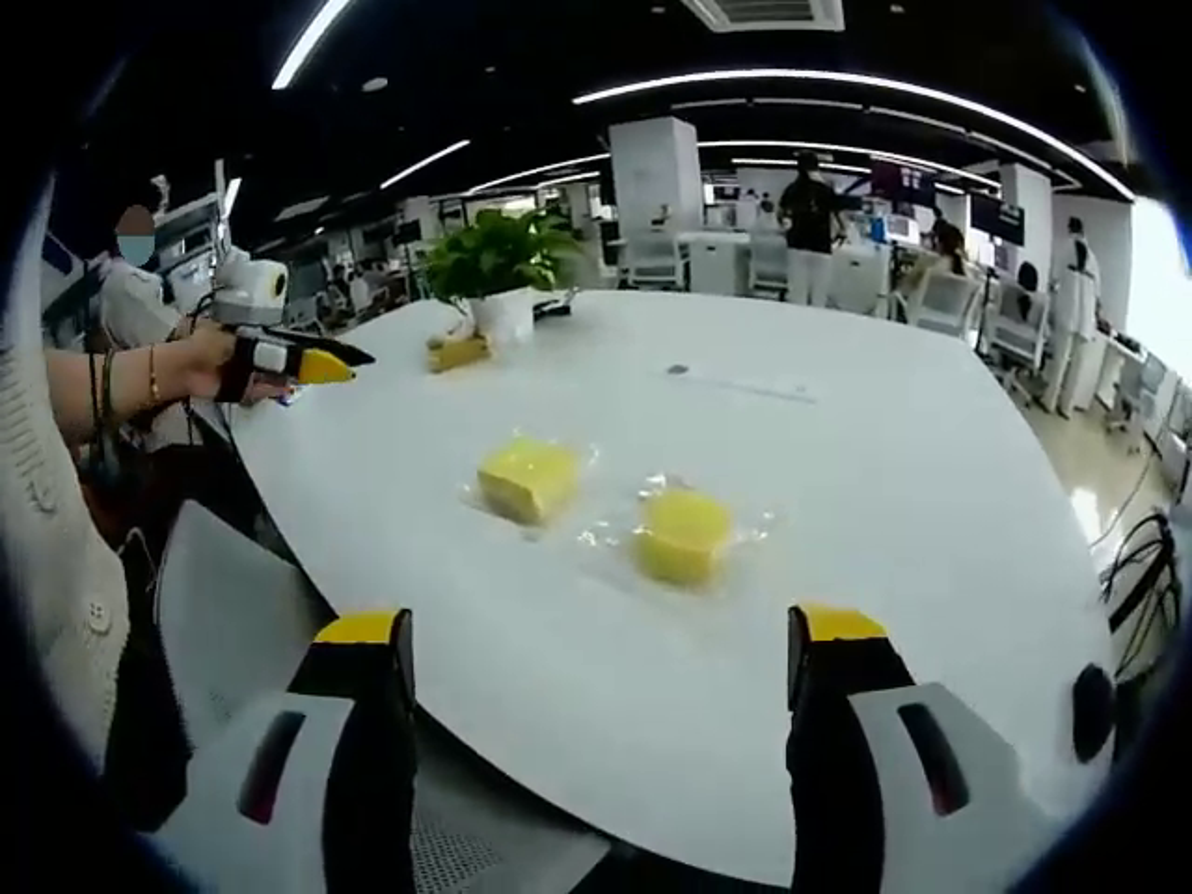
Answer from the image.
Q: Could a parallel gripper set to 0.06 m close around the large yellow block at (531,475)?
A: no
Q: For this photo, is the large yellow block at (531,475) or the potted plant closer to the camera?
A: The large yellow block is closest.
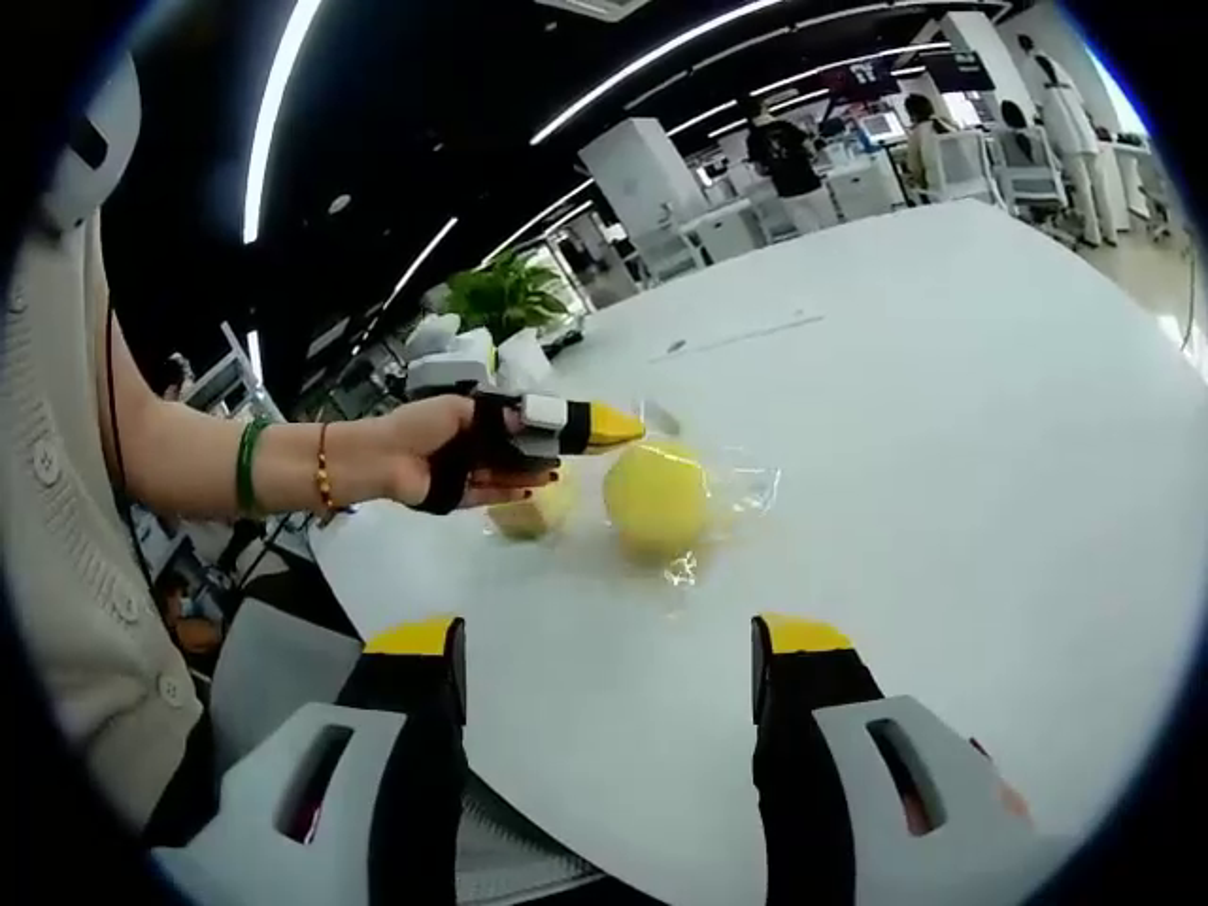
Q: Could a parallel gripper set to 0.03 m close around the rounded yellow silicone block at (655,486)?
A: no
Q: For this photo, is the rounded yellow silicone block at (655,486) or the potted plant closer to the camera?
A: The rounded yellow silicone block is closest.
